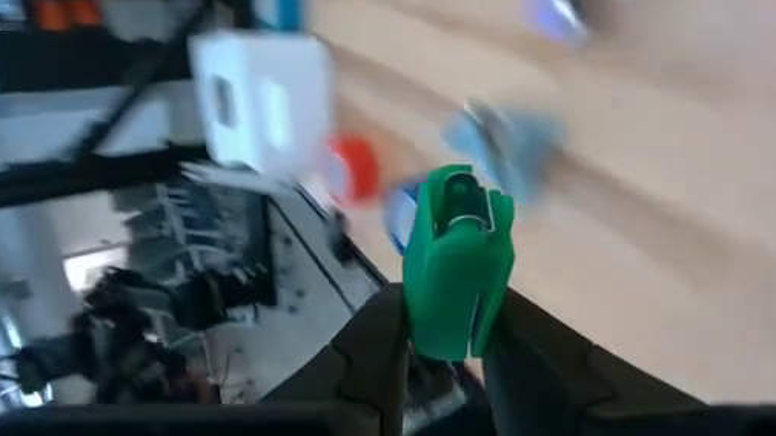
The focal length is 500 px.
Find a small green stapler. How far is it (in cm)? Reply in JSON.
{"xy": [455, 261], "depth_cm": 8.2}
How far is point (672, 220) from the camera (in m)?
0.20
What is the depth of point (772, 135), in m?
0.17
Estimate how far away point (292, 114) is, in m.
0.44
